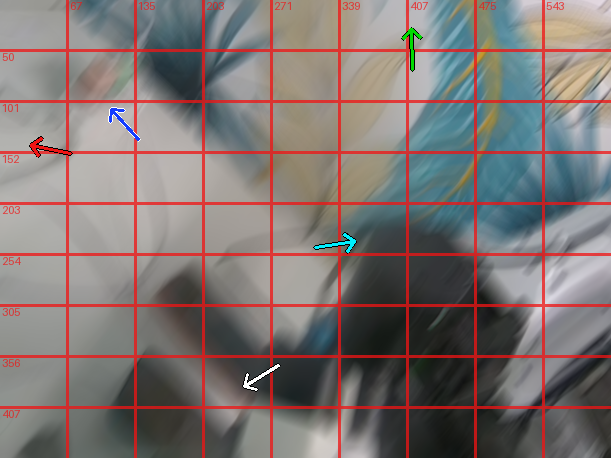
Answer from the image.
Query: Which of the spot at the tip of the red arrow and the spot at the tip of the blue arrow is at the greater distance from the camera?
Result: The spot at the tip of the blue arrow
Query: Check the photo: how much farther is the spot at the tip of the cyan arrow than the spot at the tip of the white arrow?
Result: 402 mm
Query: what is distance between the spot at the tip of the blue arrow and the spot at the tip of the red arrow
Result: 129 mm
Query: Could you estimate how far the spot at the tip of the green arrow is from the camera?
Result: 783 mm
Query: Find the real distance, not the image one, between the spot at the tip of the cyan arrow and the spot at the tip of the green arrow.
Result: 348 mm
